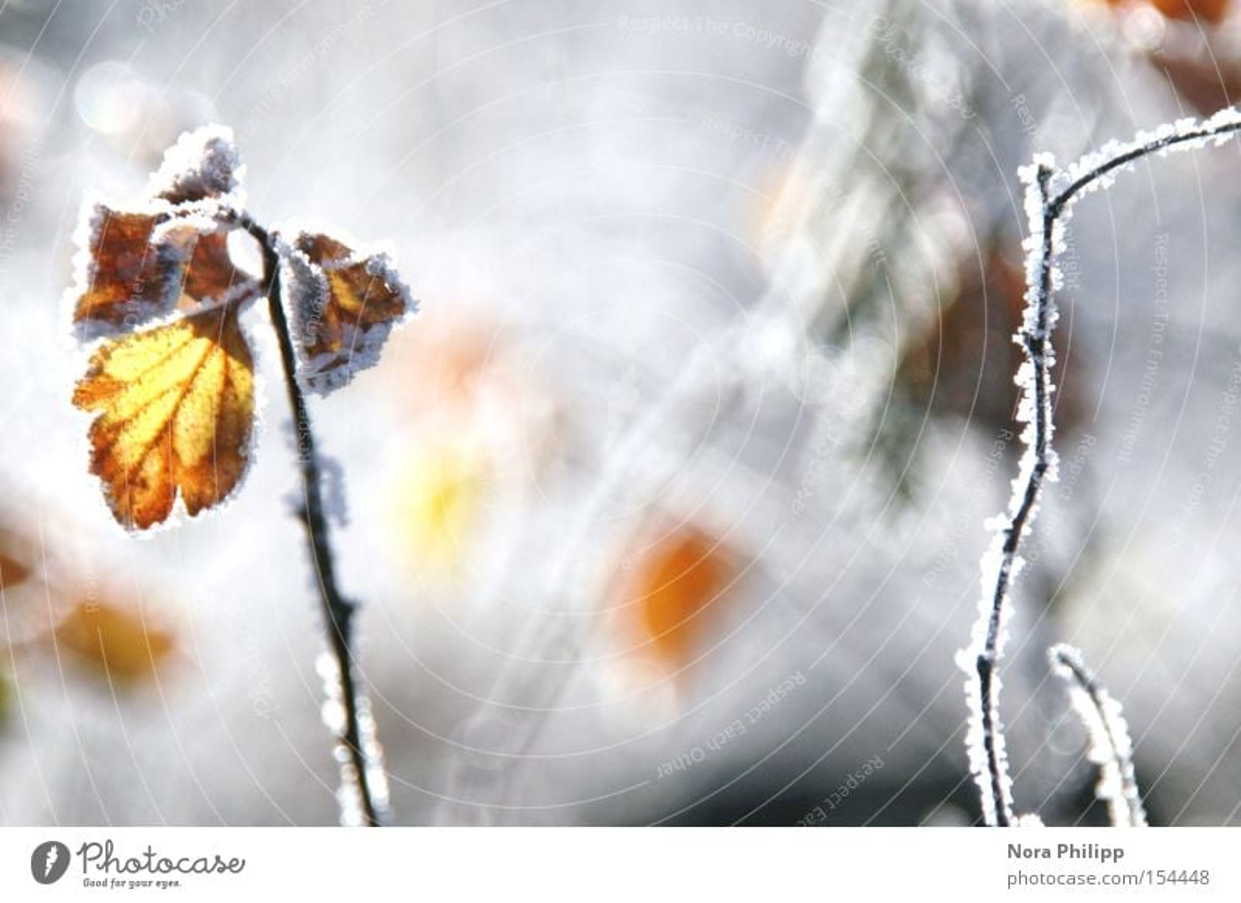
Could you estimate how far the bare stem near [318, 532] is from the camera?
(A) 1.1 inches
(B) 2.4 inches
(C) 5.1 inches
C

